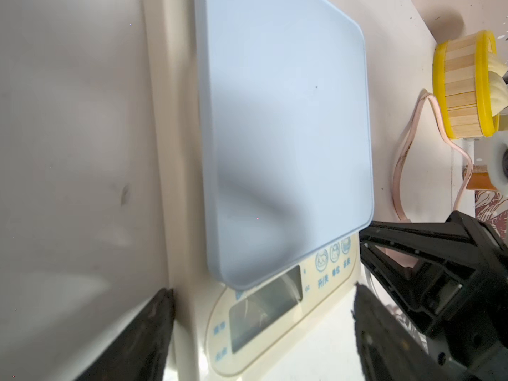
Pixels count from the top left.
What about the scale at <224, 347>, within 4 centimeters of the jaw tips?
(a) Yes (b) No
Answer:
a
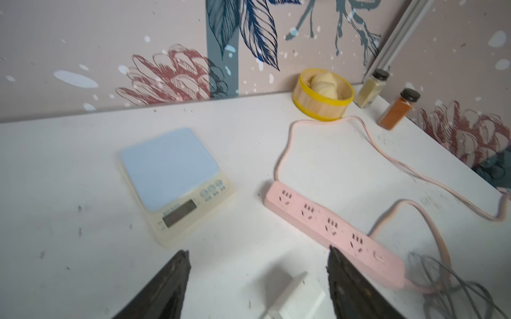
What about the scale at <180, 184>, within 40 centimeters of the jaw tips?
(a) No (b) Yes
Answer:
b
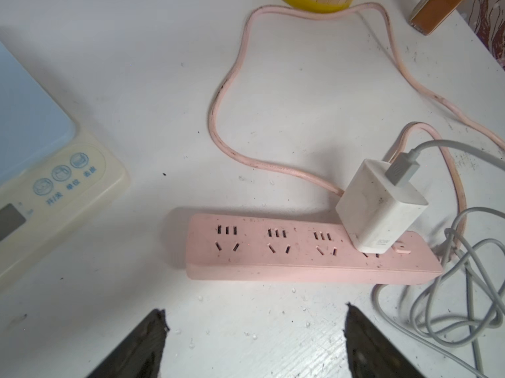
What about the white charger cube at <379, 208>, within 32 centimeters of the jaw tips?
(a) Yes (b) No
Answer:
a
